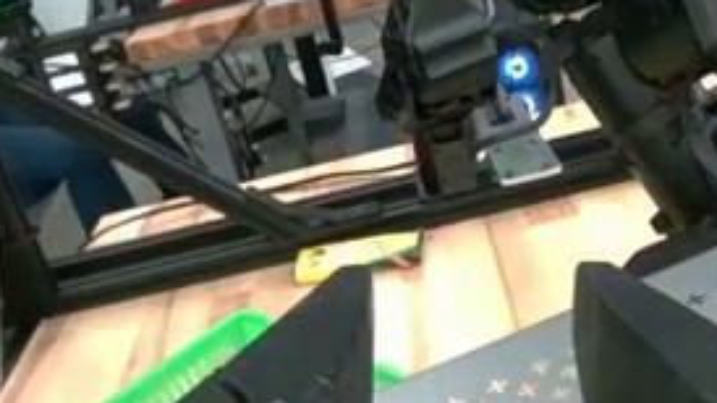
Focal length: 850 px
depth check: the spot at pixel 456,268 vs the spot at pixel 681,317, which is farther The spot at pixel 456,268.
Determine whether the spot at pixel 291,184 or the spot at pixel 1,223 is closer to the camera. The spot at pixel 1,223.
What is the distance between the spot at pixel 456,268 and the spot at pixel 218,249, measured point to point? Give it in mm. Around 209 mm.
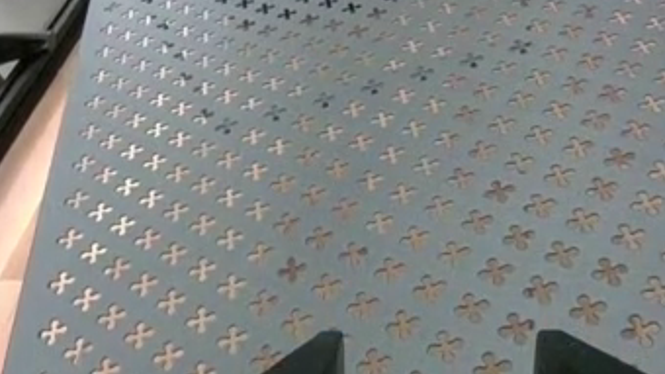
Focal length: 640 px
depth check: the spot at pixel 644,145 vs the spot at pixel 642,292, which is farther The spot at pixel 644,145.
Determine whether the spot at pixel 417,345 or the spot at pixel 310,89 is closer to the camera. The spot at pixel 417,345.
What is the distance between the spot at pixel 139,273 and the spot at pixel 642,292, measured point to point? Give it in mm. Around 123 mm.
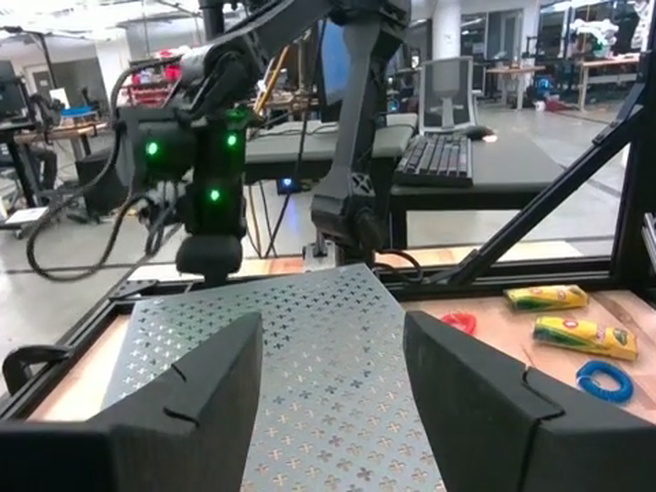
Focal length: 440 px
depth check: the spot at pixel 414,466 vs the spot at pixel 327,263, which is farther The spot at pixel 327,263.
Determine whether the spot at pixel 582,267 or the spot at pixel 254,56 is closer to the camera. The spot at pixel 254,56.
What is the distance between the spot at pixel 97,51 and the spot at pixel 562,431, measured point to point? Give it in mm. Around 5832 mm.
